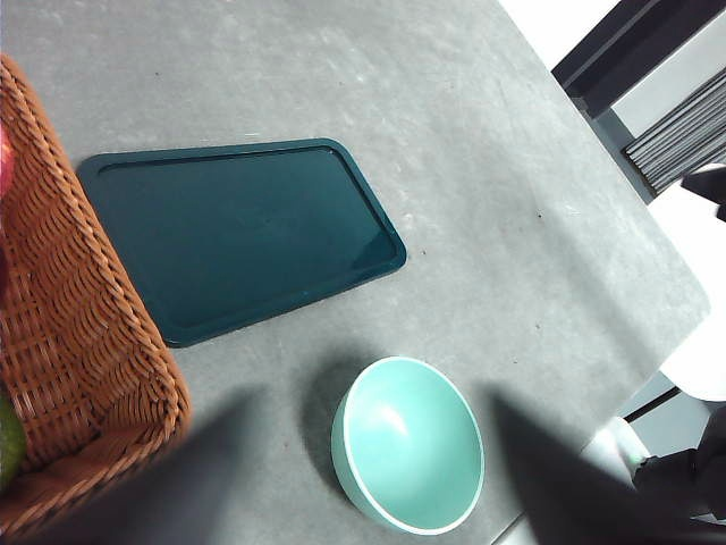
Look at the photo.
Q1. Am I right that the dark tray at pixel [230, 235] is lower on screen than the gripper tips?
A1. no

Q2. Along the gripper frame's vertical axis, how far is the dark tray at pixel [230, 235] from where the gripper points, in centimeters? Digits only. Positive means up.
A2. -4.7

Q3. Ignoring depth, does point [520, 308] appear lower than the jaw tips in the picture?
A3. no

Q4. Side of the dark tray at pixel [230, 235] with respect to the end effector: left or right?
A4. left

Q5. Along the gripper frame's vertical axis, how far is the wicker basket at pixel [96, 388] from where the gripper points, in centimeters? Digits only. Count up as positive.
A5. -9.8

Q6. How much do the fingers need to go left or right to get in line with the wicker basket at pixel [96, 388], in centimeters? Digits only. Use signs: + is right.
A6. -16.1

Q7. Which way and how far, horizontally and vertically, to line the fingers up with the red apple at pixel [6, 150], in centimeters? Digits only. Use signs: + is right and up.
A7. (-20.8, 3.4)

